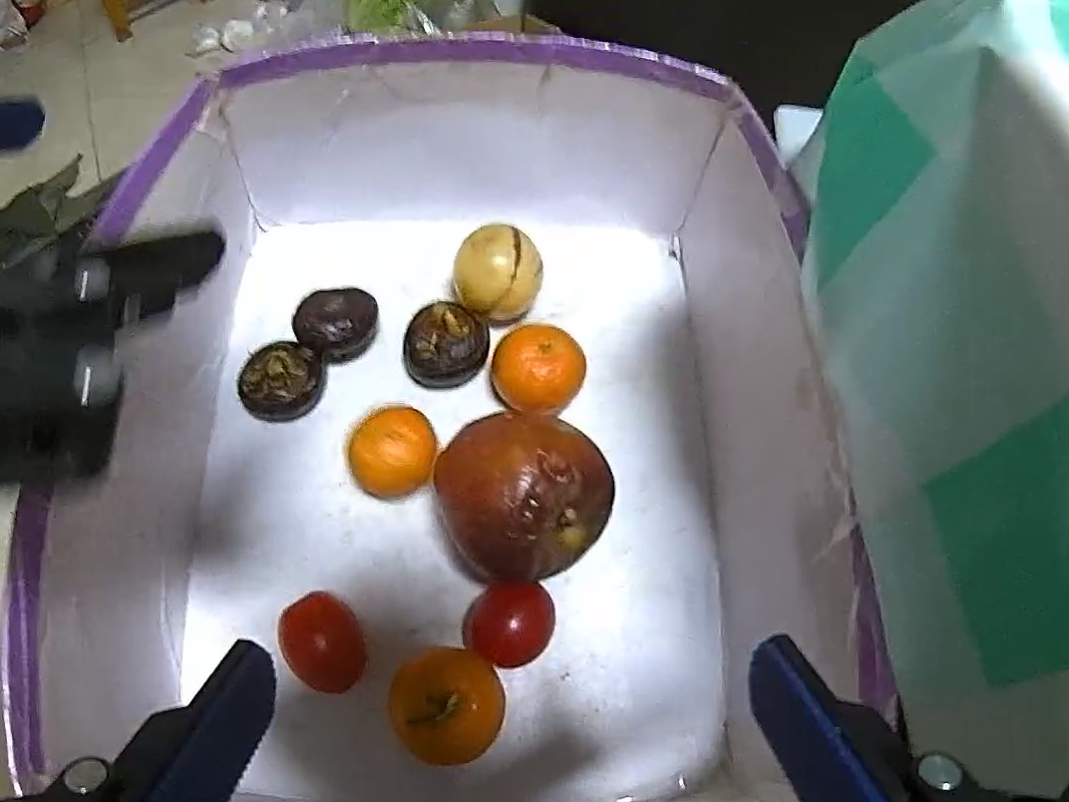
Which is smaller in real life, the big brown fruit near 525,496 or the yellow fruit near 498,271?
the yellow fruit
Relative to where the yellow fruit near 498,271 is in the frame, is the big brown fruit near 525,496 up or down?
down
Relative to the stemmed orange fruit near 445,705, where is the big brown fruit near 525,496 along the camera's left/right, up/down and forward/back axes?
1.1 inches right, 3.0 inches up, 0.3 inches back
